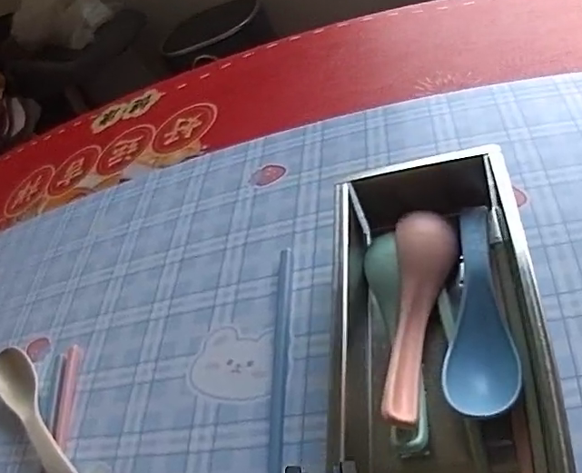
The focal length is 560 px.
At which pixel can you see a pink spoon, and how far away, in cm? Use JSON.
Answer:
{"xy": [412, 314], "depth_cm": 27.1}

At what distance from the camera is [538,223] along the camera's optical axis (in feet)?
0.99

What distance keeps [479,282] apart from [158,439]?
19.4 centimetres

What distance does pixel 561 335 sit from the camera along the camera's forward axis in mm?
249

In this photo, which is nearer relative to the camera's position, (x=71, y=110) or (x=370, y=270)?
(x=370, y=270)

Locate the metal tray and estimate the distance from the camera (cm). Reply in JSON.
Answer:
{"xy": [544, 387], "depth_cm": 19.4}

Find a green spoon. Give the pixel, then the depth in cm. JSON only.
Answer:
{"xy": [382, 273], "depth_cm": 29.5}

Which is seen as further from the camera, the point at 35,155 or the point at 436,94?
the point at 35,155

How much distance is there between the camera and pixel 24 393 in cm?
35.2

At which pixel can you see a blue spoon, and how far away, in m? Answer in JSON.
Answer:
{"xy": [482, 350], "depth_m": 0.241}

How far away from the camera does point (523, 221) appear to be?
0.31 m

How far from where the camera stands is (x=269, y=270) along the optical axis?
0.36m

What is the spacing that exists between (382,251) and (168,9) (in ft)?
3.90

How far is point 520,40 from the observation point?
0.46 metres

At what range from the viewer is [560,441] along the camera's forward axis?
6.93 inches

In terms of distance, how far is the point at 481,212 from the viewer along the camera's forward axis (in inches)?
11.89

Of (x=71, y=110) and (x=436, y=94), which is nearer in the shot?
(x=436, y=94)

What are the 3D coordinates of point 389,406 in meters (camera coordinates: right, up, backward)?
(0.042, -0.072, -0.228)

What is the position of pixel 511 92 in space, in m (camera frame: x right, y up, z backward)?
(0.166, 0.118, -0.402)

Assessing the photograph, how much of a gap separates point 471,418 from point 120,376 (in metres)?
0.22

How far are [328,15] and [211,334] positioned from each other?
3.657ft
